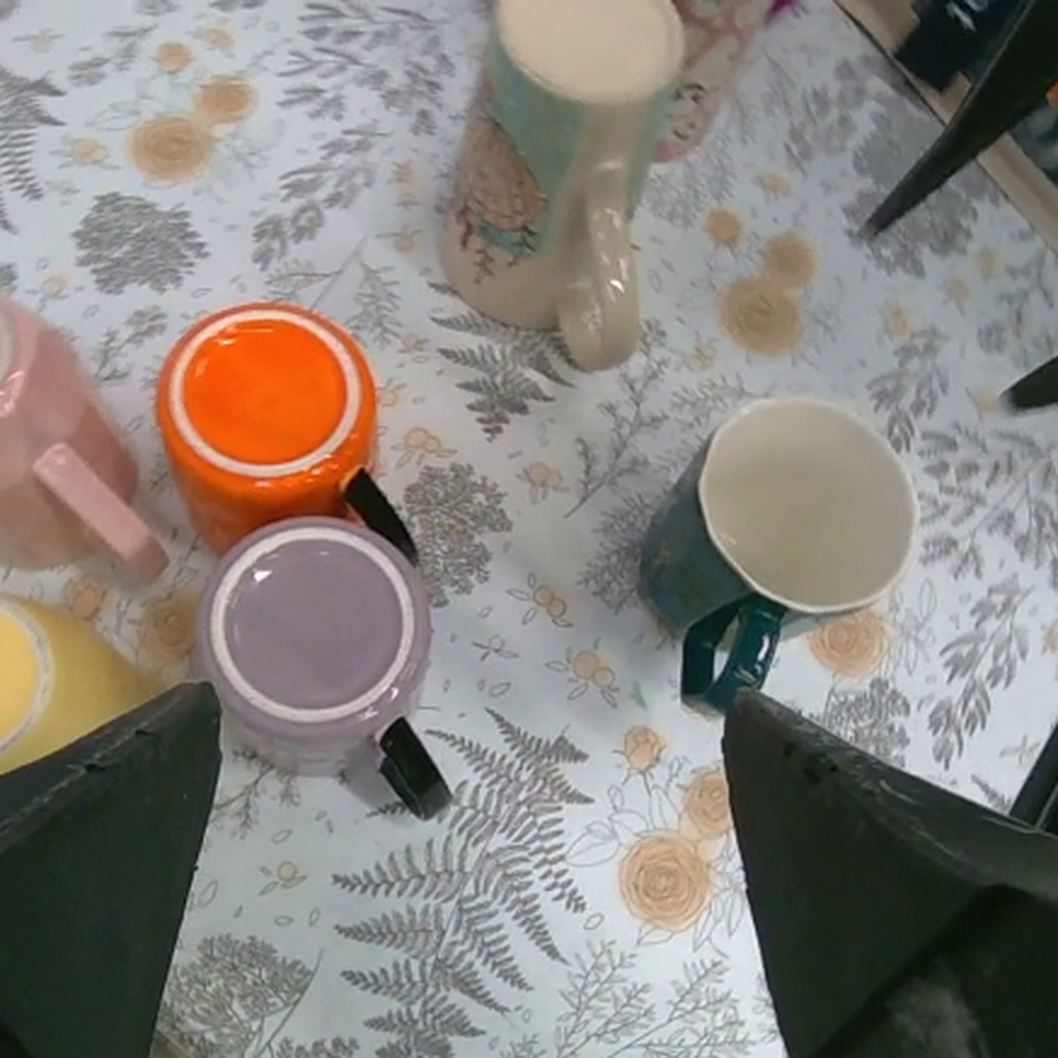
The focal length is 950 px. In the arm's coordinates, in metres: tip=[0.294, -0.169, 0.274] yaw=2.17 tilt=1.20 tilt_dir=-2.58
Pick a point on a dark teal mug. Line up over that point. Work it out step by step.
Dark teal mug: pixel (783, 531)
Where the gripper would land: (400, 837)
Error right in the picture: about 0.147 m
Error up in the picture: about 0.118 m
Picture right, in the arm's axes = (cos(yaw), sin(yaw)) = (cos(2.17), sin(2.17)) = (-0.564, 0.826)
Picture up, in the arm's axes = (-sin(yaw), cos(yaw)) = (-0.826, -0.564)
Move = error right * picture right + error up * picture up = 0.147 * (-0.564, 0.826) + 0.118 * (-0.826, -0.564) = (-0.180, 0.055) m
Goal = tip + move = (0.294, -0.169) + (-0.180, 0.055) = (0.114, -0.114) m
Distance to move = sqrt((-0.180)^2 + 0.055^2) = 0.188 m
Lined up before the move (within 0.02 m)? 0.188 >= 0.02, so no
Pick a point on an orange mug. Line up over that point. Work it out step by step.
Orange mug: pixel (267, 393)
Where the gripper would land: (400, 837)
Error right in the picture: about -0.059 m
Error up in the picture: about 0.154 m
Picture right, in the arm's axes = (cos(yaw), sin(yaw)) = (cos(2.17), sin(2.17)) = (-0.564, 0.826)
Picture up, in the arm's axes = (-sin(yaw), cos(yaw)) = (-0.826, -0.564)
Move = error right * picture right + error up * picture up = -0.059 * (-0.564, 0.826) + 0.154 * (-0.826, -0.564) = (-0.094, -0.136) m
Goal = tip + move = (0.294, -0.169) + (-0.094, -0.136) = (0.200, -0.305) m
Distance to move = sqrt((-0.094)^2 + (-0.136)^2) = 0.165 m
Lined up before the move (within 0.02 m)? 0.165 >= 0.02, so no
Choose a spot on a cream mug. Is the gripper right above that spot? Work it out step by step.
Cream mug: pixel (579, 73)
Where the gripper would land: (400, 837)
Error right in the picture: about 0.050 m
Error up in the picture: about 0.265 m
Picture right, in the arm's axes = (cos(yaw), sin(yaw)) = (cos(2.17), sin(2.17)) = (-0.564, 0.826)
Picture up, in the arm's axes = (-sin(yaw), cos(yaw)) = (-0.826, -0.564)
Move = error right * picture right + error up * picture up = 0.050 * (-0.564, 0.826) + 0.265 * (-0.826, -0.564) = (-0.247, -0.108) m
Goal = tip + move = (0.294, -0.169) + (-0.247, -0.108) = (0.047, -0.277) m
Distance to move = sqrt((-0.247)^2 + (-0.108)^2) = 0.270 m
Lined up (within 0.02 m)? 0.270 >= 0.02, so no
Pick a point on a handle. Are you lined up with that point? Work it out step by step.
Handle: pixel (64, 470)
Where the gripper would land: (400, 837)
Error right in the picture: about -0.130 m
Error up in the picture: about 0.119 m
Picture right, in the arm's axes = (cos(yaw), sin(yaw)) = (cos(2.17), sin(2.17)) = (-0.564, 0.826)
Picture up, in the arm's axes = (-sin(yaw), cos(yaw)) = (-0.826, -0.564)
Move = error right * picture right + error up * picture up = -0.130 * (-0.564, 0.826) + 0.119 * (-0.826, -0.564) = (-0.025, -0.174) m
Goal = tip + move = (0.294, -0.169) + (-0.025, -0.174) = (0.269, -0.343) m
Distance to move = sqrt((-0.025)^2 + (-0.174)^2) = 0.176 m
Lined up (within 0.02 m)? 0.176 >= 0.02, so no
